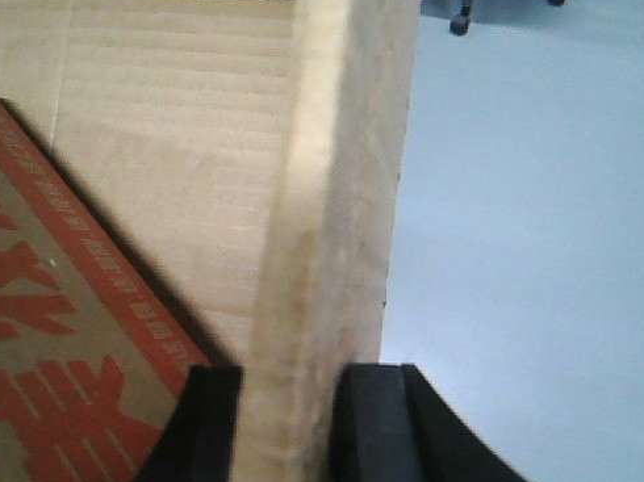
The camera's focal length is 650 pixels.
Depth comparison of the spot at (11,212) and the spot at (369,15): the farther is the spot at (11,212).
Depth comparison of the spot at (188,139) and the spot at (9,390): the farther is the spot at (188,139).
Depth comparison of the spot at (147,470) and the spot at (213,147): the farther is the spot at (213,147).
